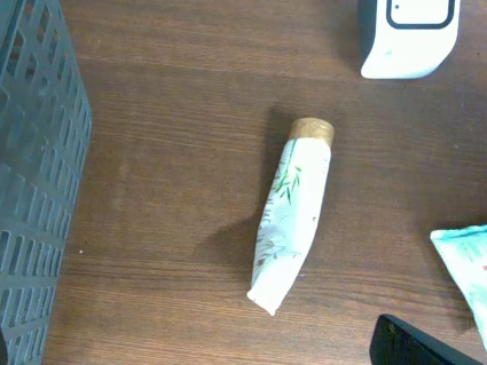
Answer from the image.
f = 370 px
The horizontal offset in the image from the tool tip to the teal packet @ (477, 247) is 11.9 in to the right.
The forward distance from the fingertips along the tool axis to the teal packet is 10.3 in.
